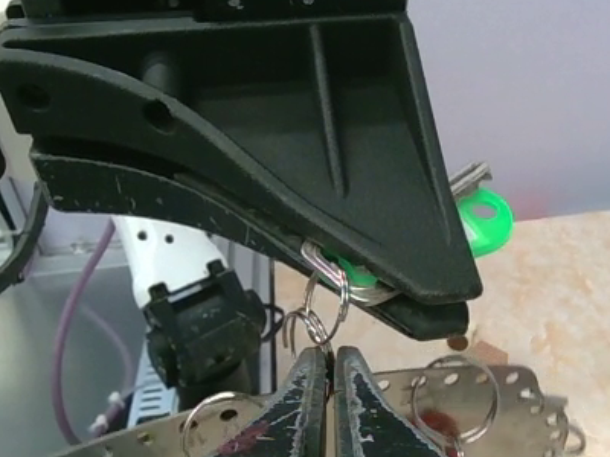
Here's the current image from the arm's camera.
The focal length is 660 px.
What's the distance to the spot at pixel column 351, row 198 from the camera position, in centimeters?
14.6 cm.
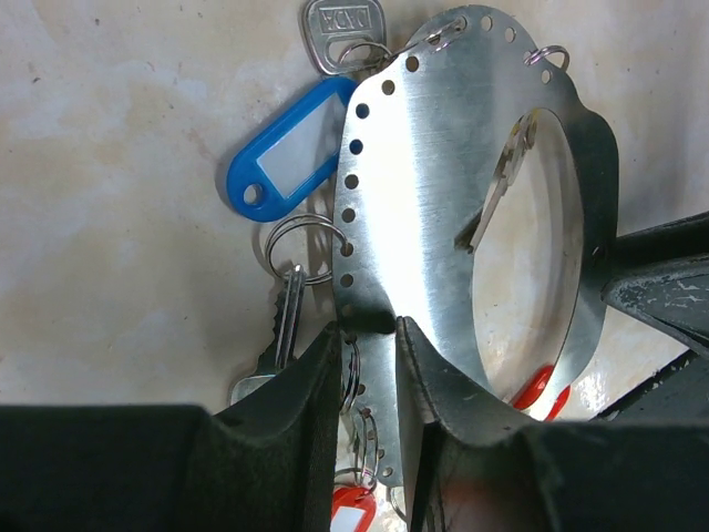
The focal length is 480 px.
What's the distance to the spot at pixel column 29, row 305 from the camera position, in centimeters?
11.3 cm.
